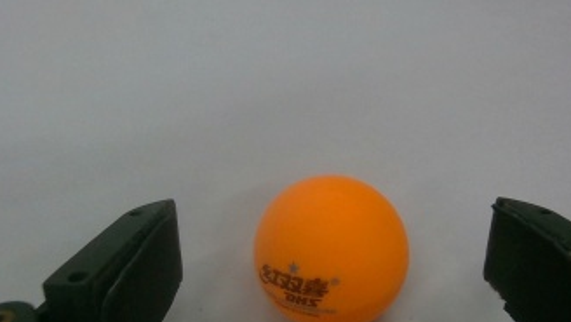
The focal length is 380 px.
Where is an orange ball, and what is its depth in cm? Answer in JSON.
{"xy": [329, 253], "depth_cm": 8.3}
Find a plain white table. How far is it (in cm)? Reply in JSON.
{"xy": [293, 82], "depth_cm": 16.4}
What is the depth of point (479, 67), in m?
0.186
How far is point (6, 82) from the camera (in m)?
0.144
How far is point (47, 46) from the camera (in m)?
0.158
